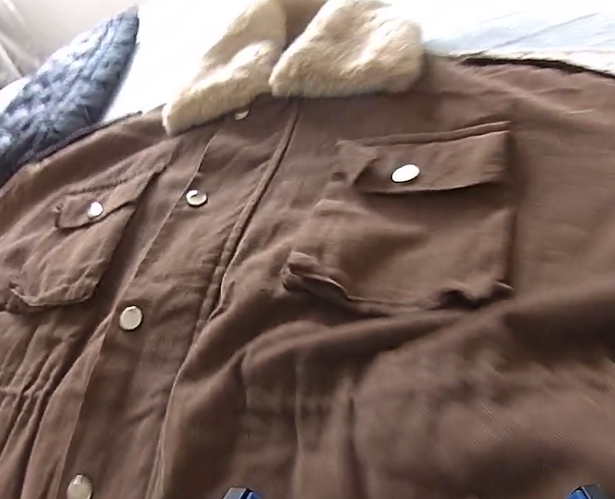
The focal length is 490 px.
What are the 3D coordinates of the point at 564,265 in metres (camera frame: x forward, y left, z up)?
(0.213, -0.122, -0.004)

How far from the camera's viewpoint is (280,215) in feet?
1.04

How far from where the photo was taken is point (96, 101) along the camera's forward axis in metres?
0.64

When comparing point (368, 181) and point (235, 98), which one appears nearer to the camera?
point (368, 181)

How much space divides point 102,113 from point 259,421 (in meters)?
0.58

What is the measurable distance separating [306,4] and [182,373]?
1.247 feet

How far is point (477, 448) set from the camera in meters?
0.17

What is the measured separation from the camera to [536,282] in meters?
0.22

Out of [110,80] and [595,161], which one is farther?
[110,80]

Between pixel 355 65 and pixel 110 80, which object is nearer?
pixel 355 65

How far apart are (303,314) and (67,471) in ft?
0.54

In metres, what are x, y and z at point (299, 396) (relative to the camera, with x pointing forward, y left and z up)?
(0.217, 0.005, -0.066)

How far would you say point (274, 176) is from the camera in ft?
1.17

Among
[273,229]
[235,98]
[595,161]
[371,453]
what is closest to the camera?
[371,453]

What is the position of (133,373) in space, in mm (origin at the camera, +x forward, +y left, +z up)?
(270, 104, -67)

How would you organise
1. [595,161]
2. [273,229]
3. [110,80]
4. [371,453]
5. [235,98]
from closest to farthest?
1. [371,453]
2. [595,161]
3. [273,229]
4. [235,98]
5. [110,80]

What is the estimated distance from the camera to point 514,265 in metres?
0.23

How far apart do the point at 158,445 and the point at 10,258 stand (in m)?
0.28

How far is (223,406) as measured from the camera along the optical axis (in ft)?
0.74

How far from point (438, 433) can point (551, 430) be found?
1.83 inches

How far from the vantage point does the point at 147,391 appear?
10.20 inches

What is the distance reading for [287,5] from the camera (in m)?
0.46

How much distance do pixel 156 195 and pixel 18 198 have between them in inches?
8.62
